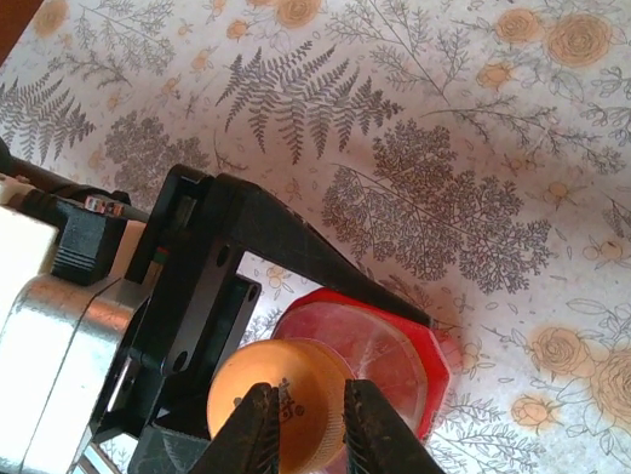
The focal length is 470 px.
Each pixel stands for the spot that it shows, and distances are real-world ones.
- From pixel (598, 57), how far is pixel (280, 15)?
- 9.6 inches
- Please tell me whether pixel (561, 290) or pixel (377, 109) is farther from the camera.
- pixel (377, 109)
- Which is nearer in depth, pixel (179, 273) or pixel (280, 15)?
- pixel (179, 273)
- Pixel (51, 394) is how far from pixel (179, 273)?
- 2.6 inches
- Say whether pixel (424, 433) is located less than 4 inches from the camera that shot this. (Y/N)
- N
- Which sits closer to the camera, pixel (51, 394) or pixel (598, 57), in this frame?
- pixel (51, 394)
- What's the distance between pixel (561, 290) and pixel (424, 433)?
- 7.5 inches
